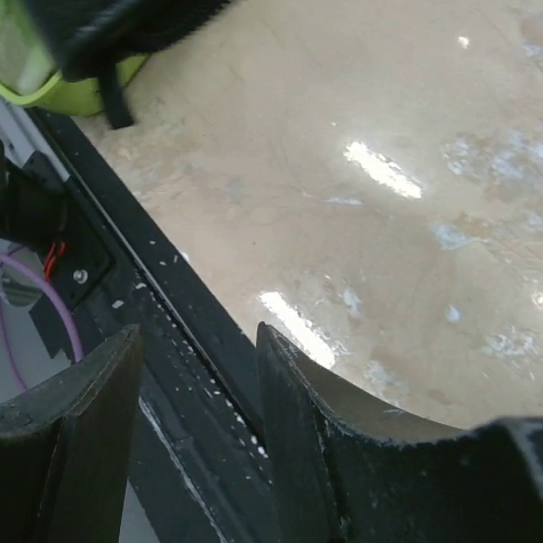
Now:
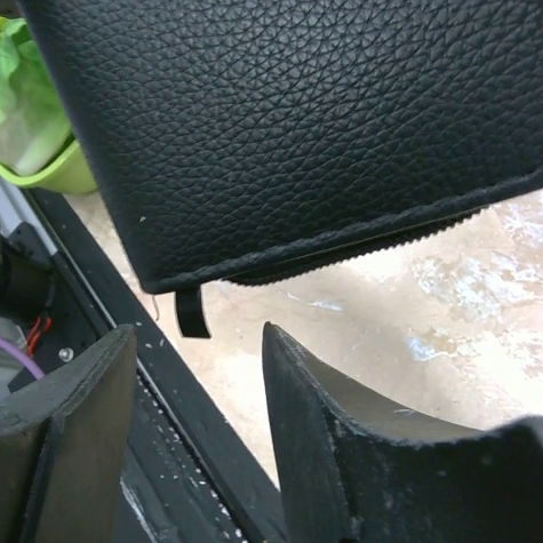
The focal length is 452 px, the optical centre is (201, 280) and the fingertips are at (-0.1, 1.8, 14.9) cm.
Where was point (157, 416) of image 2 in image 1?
[171, 330]
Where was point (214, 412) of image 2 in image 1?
[229, 323]
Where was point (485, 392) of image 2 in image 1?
[523, 277]
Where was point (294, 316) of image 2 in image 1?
[309, 215]
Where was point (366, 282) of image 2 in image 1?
[387, 171]
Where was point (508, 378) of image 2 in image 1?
out of view
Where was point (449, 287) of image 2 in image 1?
[484, 165]
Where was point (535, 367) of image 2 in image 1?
out of view
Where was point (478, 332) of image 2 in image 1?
[517, 211]
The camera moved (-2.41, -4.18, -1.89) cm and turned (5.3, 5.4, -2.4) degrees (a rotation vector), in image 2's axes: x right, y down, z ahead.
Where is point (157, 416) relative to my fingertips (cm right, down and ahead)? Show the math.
Same point in image 1: (171, 330)
Lens distortion: small
With the camera's turn undone = (171, 330) rotated by (-5.3, -5.4, 2.4) degrees = (124, 371)
Shift in y = 371 - 416 = -45 px
Pixels from centre = 371 - 280 = 91 px
Depth = (focal length × move down - pixels from centre × move ahead) / shift = (452 × (-4.18) - 91 × (-1.89)) / (-45) = (-1889.36 - (-171.99)) / (-45) = -1717.37 / (-45) = 38.2 cm
Right of the camera = (x - centre x) × depth / focal length = (157 - 201) × 38.2 / 452 = -3.7 cm
Down from the camera = (y - centre y) × depth / focal length = (416 - 280) × 38.2 / 452 = 11.5 cm
From the fingertips = (right, down, depth) - fingertips = (-3.7, 11.5, 38.2) - (-0.1, 1.8, 14.9) = (-3.6, 9.7, 23.3) cm
Is that point where the fingertips would close? no
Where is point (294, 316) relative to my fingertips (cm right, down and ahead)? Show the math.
Same point in image 1: (309, 215)
Lens distortion: small
With the camera's turn undone = (309, 215) rotated by (-5.3, -5.4, 2.4) degrees = (266, 262)
Shift in y = 262 - 316 = -54 px
Pixels from centre = 262 - 280 = -18 px
Depth = (focal length × move down - pixels from centre × move ahead) / shift = (452 × (-4.18) - (-18) × (-1.89)) / (-54) = (-1889.36 - 34.02) / (-54) = -1923.38 / (-54) = 35.6 cm
Right of the camera = (x - centre x) × depth / focal length = (294 - 201) × 35.6 / 452 = 7.3 cm
Down from the camera = (y - centre y) × depth / focal length = (316 - 280) × 35.6 / 452 = 2.8 cm
From the fingertips = (right, down, depth) - fingertips = (7.3, 2.8, 35.6) - (-0.1, 1.8, 14.9) = (7.4, 1.0, 20.7) cm
Is that point where the fingertips would close? no
